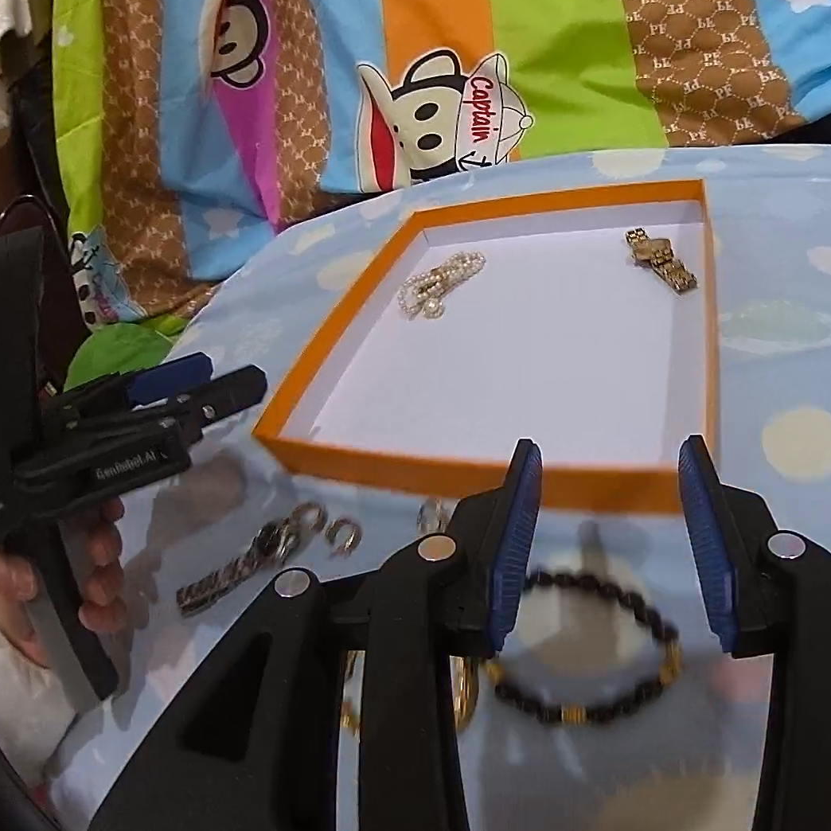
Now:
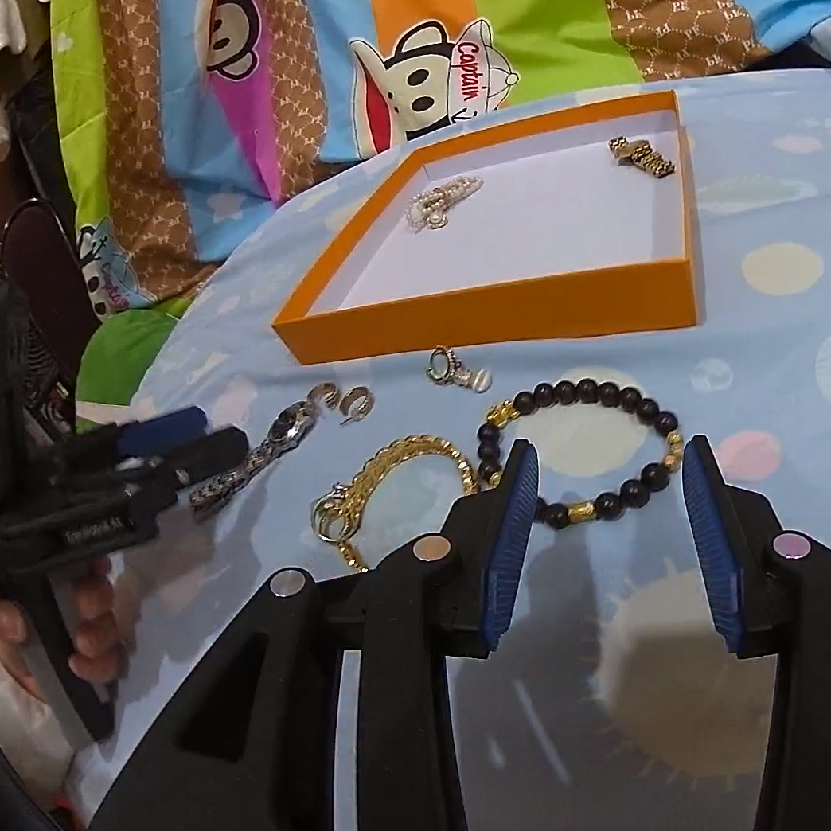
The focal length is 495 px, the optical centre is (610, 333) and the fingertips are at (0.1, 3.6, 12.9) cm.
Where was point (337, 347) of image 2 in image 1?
[323, 466]
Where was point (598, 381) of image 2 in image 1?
[599, 579]
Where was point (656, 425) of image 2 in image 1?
[656, 636]
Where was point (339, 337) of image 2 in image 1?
[325, 461]
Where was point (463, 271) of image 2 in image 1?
[459, 387]
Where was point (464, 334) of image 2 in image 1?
[458, 489]
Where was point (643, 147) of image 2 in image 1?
[664, 251]
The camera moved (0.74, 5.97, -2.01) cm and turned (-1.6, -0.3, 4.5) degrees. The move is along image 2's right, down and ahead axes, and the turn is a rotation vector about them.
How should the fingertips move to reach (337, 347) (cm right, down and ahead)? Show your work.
Match in image 1: (323, 466)
Lens distortion: too large to triangulate
Depth by eye ≈ 21.6 cm
Right of the camera ≈ -13.4 cm
Down from the camera ≈ 0.7 cm
From the fingertips = (right, down, depth) − fingertips = (-13.4, 0.7, 21.6) − (0.1, 3.6, 12.9) = (-13.5, -2.9, 8.7) cm
Between the fingers? no
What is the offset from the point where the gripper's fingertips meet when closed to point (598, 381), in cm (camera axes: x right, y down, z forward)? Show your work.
Match in image 1: (599, 579)
Lens distortion: too large to triangulate
Depth by eye ≈ 17.9 cm
Right of the camera = (x − centre x) × depth ÷ focal length = (598 − 610) × 17.9 ÷ 495 = -0.4 cm
Down from the camera = (y − centre y) × depth ÷ focal length = (381 − 333) × 17.9 ÷ 495 = 1.7 cm
From the fingertips = (right, down, depth) − fingertips = (-0.4, 1.7, 17.9) − (0.1, 3.6, 12.9) = (-0.5, -1.9, 5.0) cm
Between the fingers? no
